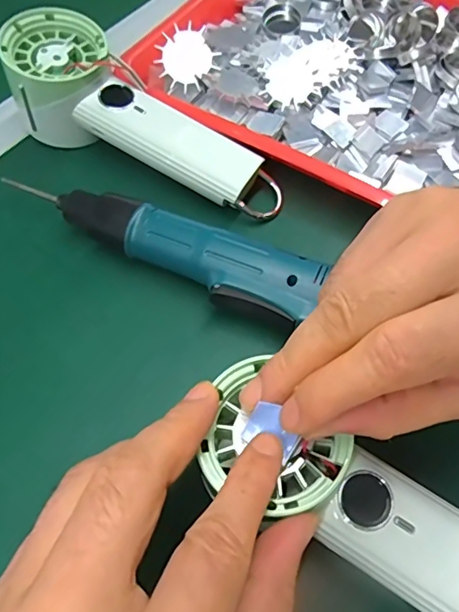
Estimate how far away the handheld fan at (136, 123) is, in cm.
33.1
